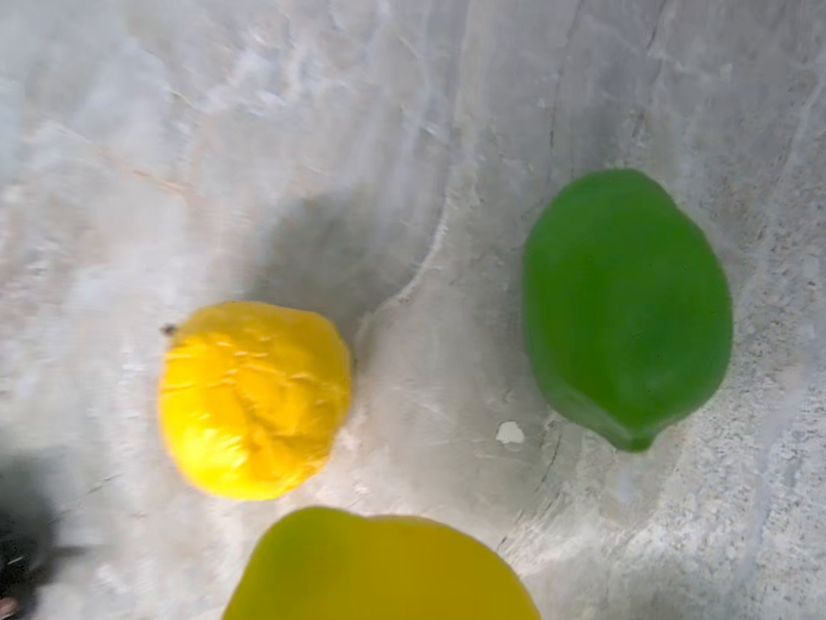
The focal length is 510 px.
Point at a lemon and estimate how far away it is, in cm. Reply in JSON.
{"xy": [257, 364], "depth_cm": 13.4}
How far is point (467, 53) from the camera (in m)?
0.17
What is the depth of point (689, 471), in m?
0.16
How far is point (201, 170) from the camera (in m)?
0.19
